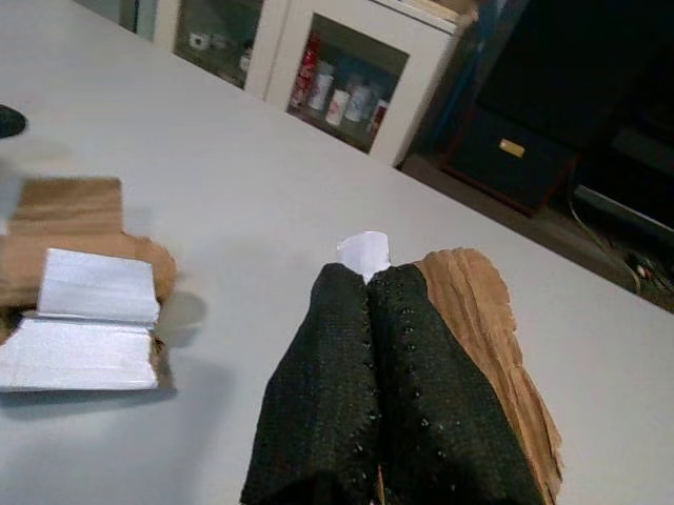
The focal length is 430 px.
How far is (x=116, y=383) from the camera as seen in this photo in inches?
7.57

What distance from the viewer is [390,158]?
0.963 m

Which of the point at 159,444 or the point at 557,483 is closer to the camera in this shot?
the point at 557,483

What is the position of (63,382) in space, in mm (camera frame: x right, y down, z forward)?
(-118, 58, 182)

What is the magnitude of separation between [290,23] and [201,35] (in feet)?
0.989

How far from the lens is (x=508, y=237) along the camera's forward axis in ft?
1.697

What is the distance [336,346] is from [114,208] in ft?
0.701

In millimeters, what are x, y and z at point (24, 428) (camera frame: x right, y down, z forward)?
(-130, 75, 176)

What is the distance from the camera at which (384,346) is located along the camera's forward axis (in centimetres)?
7.1

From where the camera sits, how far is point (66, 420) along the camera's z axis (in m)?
0.184

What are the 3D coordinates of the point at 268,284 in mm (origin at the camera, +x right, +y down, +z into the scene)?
(-49, 25, 301)

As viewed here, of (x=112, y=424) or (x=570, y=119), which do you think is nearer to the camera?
(x=112, y=424)

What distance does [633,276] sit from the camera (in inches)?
34.11

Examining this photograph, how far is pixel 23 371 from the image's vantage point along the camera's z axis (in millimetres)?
178

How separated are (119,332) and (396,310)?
0.585ft

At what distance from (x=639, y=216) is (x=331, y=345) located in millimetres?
1137

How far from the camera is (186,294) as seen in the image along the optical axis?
0.884 feet

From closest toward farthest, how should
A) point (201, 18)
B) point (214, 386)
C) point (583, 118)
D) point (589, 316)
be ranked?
point (214, 386)
point (589, 316)
point (583, 118)
point (201, 18)

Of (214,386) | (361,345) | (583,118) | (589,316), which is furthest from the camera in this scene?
(583,118)

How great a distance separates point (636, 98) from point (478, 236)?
0.595 m

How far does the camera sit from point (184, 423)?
0.661 feet

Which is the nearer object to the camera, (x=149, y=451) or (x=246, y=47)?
(x=149, y=451)

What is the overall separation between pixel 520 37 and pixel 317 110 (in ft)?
1.557
